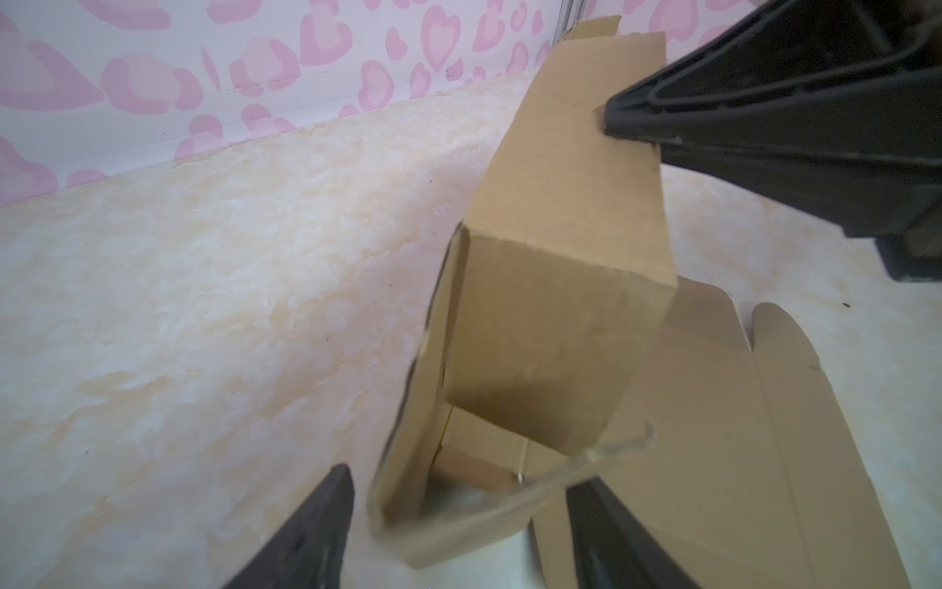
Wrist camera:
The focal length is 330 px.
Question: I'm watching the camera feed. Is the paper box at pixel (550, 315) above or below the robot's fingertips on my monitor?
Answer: above

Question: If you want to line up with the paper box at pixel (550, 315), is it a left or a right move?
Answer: right

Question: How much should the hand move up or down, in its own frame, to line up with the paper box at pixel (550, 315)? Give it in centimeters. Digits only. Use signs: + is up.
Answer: +5

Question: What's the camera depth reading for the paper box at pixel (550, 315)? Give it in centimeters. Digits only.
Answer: 8

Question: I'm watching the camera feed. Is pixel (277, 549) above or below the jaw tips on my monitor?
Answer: below

